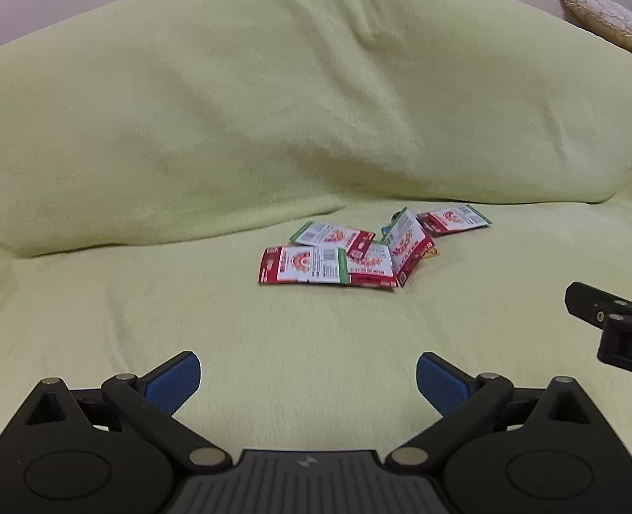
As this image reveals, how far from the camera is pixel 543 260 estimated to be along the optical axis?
47.0 cm

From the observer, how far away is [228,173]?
1.623 ft

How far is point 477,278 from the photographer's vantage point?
442mm

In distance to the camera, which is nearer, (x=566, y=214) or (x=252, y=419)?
(x=252, y=419)

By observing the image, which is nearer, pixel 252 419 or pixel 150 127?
pixel 252 419

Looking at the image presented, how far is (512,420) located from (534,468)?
38 millimetres

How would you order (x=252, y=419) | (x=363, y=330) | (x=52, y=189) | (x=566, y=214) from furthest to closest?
(x=566, y=214), (x=52, y=189), (x=363, y=330), (x=252, y=419)

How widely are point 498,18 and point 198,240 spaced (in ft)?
2.06

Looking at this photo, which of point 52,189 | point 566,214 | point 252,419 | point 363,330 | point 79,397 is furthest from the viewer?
point 566,214

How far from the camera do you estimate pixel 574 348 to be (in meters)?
0.33

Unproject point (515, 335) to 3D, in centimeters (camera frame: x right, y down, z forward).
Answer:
(23.4, 8.9, 35.8)

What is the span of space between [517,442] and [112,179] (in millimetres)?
552

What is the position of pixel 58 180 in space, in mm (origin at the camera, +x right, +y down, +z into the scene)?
(-407, -127, 439)

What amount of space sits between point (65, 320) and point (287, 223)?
36.4 cm

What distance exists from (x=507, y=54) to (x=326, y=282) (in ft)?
1.62

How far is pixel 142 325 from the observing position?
37.2 cm

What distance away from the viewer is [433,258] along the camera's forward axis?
18.94 inches

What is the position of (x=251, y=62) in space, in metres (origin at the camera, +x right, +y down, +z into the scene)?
(-0.091, -0.278, 0.443)

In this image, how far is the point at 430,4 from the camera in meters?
0.43

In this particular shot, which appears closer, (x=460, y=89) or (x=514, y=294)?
(x=514, y=294)

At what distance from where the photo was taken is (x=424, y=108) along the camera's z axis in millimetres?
513

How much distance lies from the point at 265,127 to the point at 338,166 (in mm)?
132

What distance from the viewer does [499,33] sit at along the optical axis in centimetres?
44.6
